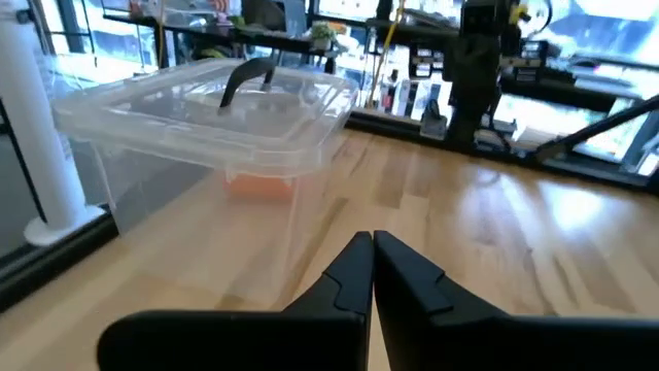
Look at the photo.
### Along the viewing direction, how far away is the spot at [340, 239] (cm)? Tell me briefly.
The z-distance from the camera to the spot at [340, 239] is 37.5 centimeters.

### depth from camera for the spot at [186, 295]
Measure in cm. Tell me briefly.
The camera sees the spot at [186, 295] at a depth of 29.3 centimeters.

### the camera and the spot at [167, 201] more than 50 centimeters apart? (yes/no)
No

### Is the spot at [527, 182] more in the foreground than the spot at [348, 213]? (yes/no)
No

